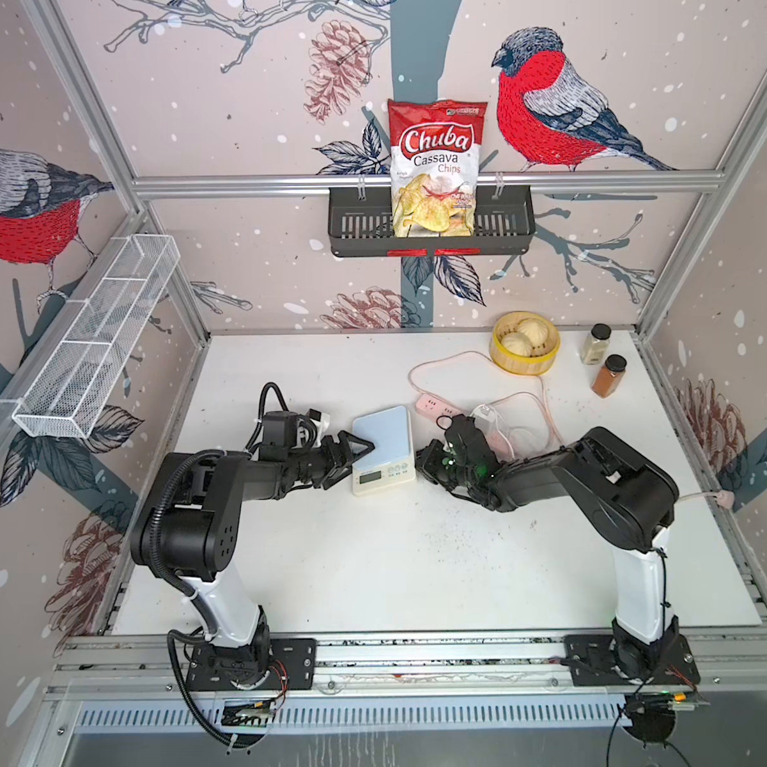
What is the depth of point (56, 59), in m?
0.757
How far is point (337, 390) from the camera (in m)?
1.110
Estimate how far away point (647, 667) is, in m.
0.658
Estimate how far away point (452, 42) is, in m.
0.797
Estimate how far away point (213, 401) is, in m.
1.099
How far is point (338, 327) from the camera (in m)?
1.264
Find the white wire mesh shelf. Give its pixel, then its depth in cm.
(82, 369), 74.5 cm
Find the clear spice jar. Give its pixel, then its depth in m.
(593, 353), 1.123 m
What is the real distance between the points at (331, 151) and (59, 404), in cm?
66.0
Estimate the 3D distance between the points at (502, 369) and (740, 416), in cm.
49.0
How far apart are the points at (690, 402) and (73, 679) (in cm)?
132.2
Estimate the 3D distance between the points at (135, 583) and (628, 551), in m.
0.821
